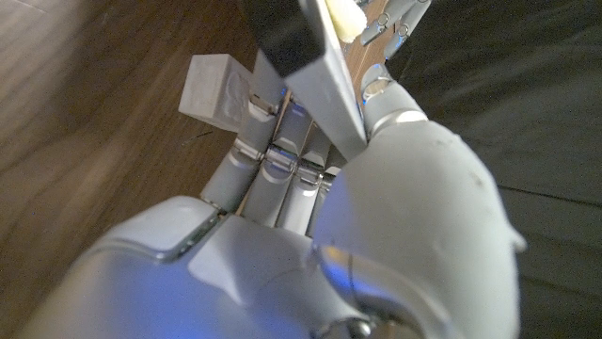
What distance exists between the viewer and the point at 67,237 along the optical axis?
16.1 cm

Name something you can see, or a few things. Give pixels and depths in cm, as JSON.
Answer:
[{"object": "brown wood grain", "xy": [85, 122], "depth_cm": 15.5}]

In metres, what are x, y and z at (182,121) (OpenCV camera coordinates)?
(-0.124, -0.052, 0.213)

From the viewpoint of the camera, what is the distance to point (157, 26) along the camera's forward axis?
17.9 cm

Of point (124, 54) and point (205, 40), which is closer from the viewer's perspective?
point (124, 54)

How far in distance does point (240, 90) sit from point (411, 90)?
66.8cm

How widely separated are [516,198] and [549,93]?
0.902 feet

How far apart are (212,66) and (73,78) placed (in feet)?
0.31

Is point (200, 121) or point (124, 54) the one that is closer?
point (124, 54)

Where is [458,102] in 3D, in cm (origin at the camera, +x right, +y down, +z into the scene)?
(44.9, -20.2, 61.1)

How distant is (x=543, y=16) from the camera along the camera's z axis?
0.58 m

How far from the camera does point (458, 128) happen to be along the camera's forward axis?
22.98 inches

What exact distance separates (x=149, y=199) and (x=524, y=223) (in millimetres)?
675

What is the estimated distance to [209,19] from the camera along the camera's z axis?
0.699 feet

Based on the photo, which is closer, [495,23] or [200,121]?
[200,121]

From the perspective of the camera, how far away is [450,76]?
0.65 metres

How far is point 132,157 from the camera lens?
7.25 inches

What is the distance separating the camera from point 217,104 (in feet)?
0.60
